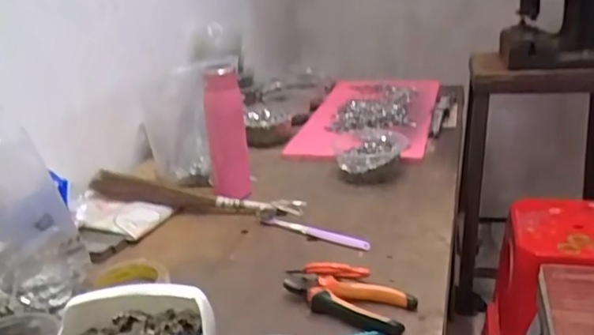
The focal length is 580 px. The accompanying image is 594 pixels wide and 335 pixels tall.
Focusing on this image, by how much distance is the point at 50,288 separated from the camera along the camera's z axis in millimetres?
648

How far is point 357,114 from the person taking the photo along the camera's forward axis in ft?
4.27

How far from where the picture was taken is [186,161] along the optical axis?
1.02m

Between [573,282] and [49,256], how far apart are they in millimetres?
647

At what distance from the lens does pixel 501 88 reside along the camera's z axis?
1.55 meters

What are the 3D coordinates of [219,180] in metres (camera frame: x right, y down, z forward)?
(-0.131, 0.022, 0.976)

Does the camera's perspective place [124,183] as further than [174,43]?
No

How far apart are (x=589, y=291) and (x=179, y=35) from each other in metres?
1.11

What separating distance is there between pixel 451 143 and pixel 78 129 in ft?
2.47

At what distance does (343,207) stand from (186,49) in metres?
0.80

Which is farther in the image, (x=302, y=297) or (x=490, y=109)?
(x=490, y=109)

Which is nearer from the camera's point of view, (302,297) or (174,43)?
(302,297)

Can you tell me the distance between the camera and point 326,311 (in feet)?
2.11

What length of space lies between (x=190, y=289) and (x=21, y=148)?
0.836ft

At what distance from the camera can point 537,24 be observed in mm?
1759

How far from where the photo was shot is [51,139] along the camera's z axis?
1.06m

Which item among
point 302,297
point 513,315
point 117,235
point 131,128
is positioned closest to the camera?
point 302,297

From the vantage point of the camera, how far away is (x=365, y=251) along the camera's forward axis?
770 millimetres

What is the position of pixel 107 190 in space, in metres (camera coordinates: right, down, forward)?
(-0.306, 0.038, 0.938)

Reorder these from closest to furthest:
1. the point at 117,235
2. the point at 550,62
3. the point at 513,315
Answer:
the point at 117,235 → the point at 513,315 → the point at 550,62

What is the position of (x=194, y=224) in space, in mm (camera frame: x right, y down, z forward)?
(-157, 88, 889)

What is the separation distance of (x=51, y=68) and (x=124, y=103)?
0.439 feet

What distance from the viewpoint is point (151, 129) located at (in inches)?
39.62
